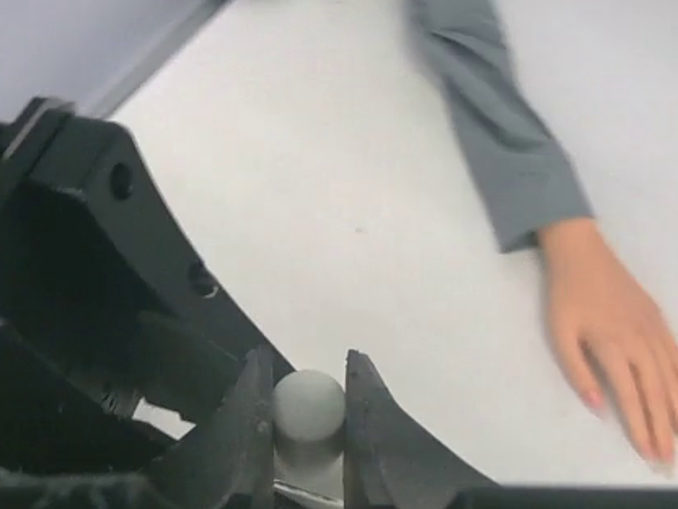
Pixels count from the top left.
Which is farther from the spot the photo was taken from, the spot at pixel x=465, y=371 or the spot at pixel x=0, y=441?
Looking at the spot at pixel x=465, y=371 and the spot at pixel x=0, y=441, the one further back is the spot at pixel x=465, y=371.
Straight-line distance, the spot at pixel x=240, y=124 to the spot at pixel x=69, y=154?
Measured point to point, the spot at pixel x=240, y=124 and the spot at pixel x=69, y=154 are 53.7 cm apart.
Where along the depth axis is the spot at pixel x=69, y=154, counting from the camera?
The distance between the lens and the spot at pixel x=69, y=154 is 12.1 cm.
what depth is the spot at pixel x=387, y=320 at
The distance from the camera to the spot at pixel x=387, y=320 is 53.6 cm.
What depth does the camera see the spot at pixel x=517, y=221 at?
The spot at pixel x=517, y=221 is at a depth of 53.4 cm.
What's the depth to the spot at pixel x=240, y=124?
The picture puts the spot at pixel x=240, y=124 at a depth of 64.5 cm.
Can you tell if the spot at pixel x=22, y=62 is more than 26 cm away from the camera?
Yes.
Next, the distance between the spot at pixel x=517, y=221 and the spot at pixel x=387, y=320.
The Euclidean distance from the spot at pixel x=517, y=221 to the spot at pixel x=387, y=320 measures 13.6 cm.
